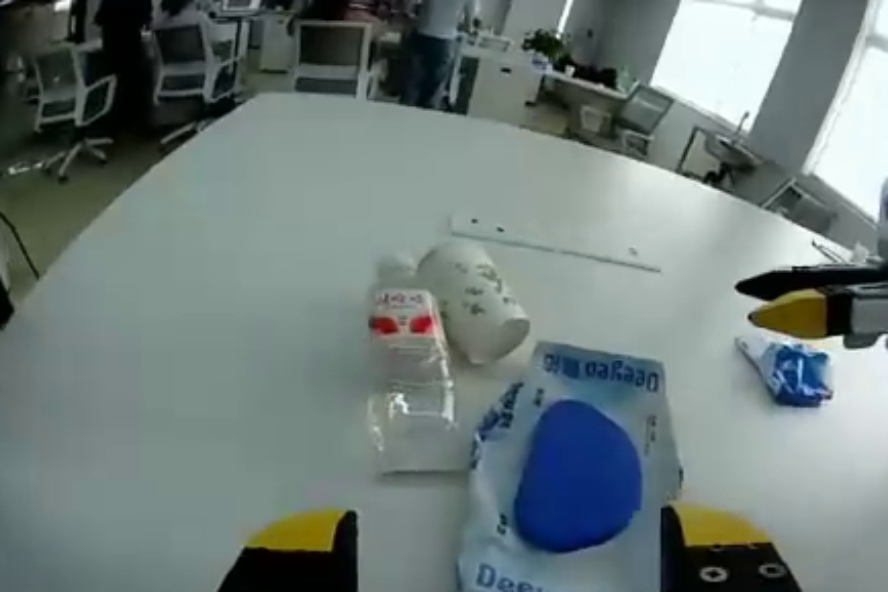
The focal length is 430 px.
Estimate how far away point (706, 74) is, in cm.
319.0
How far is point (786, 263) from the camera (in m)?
0.839
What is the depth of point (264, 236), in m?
0.382
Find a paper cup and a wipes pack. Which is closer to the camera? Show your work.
Paper cup: at (485, 322), depth ≈ 30.1 cm
Wipes pack: at (582, 480), depth ≈ 23.6 cm
Compare the depths: 23.6 < 30.1
Answer: wipes pack
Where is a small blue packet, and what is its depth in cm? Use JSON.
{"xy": [794, 369], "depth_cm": 43.1}
